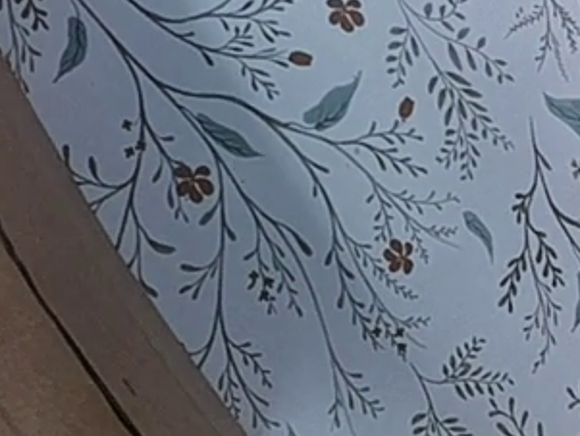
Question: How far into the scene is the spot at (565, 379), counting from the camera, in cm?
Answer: approximately 28.1 cm

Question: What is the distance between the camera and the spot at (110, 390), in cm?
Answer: approximately 11.1 cm

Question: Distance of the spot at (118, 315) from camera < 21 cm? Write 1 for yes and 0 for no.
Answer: 1

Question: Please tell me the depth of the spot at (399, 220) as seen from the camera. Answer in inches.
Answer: approximately 10.5 in

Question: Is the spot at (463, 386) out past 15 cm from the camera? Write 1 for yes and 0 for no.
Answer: 1

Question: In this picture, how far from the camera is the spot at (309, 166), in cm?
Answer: approximately 26.1 cm

